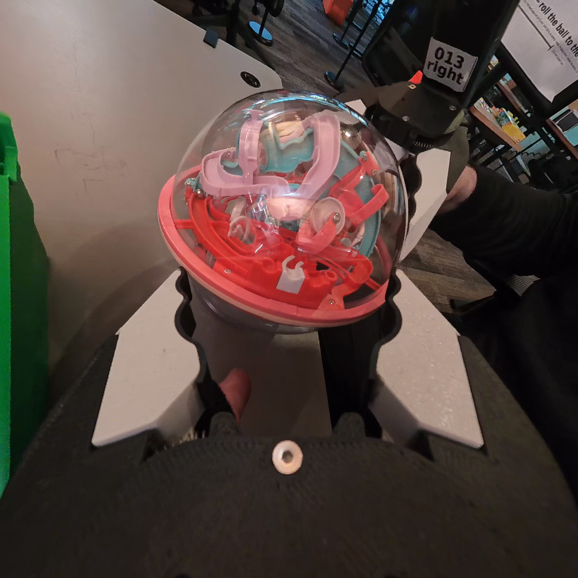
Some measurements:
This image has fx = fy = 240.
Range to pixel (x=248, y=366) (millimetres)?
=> 218 millimetres
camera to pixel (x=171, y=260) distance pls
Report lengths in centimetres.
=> 22.3 centimetres
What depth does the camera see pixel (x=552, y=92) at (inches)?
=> 15.8 inches
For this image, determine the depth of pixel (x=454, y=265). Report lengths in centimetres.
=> 209.3 centimetres
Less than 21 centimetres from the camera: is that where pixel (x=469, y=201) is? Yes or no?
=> no
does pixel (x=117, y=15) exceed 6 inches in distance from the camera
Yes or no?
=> yes
